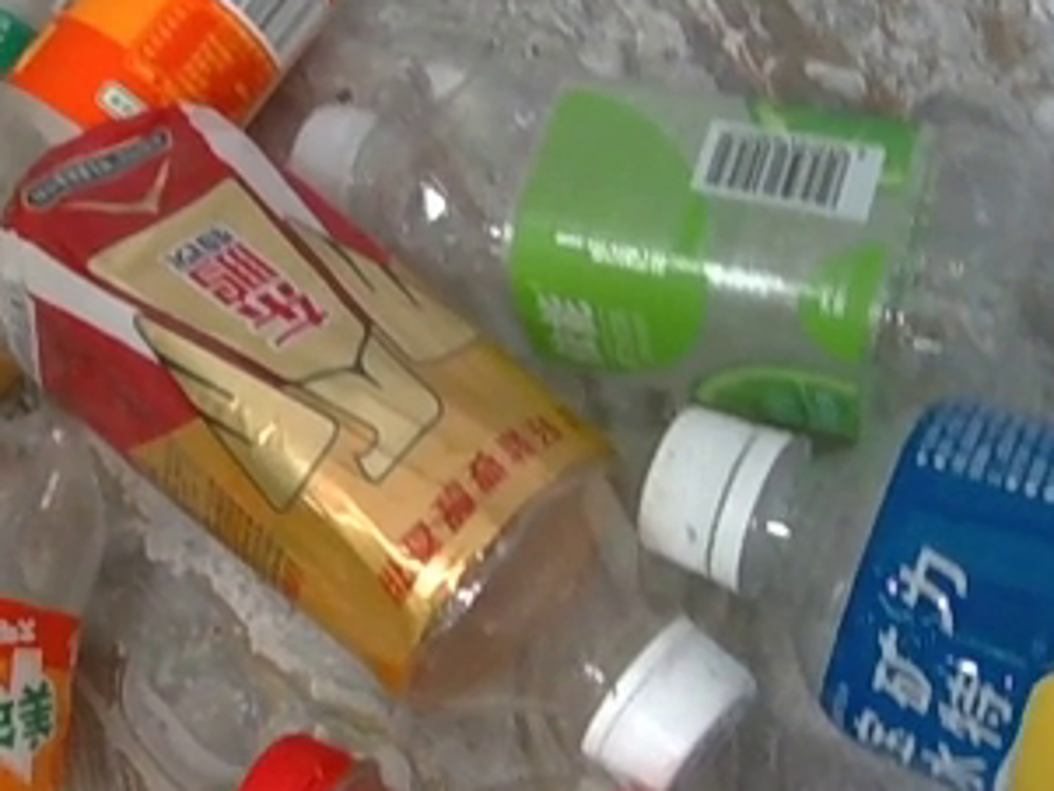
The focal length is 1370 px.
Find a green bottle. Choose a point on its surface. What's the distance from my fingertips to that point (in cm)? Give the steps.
Where the fingertips would meet: at (342, 753), depth ≈ 9.3 cm
Green bottle: at (712, 253), depth ≈ 26.4 cm
Forward = object depth - fingertip depth = 26.4 - 9.3 = 17.1 cm
Right of the fingertips ≈ 7.3 cm
Down from the fingertips ≈ -3.2 cm
Total distance = √(forward² + right² + down²) = √(17.1² + 7.3² + (-3.2)²) = 18.9 cm
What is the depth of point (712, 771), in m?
0.267
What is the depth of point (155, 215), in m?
0.294
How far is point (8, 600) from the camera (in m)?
0.280
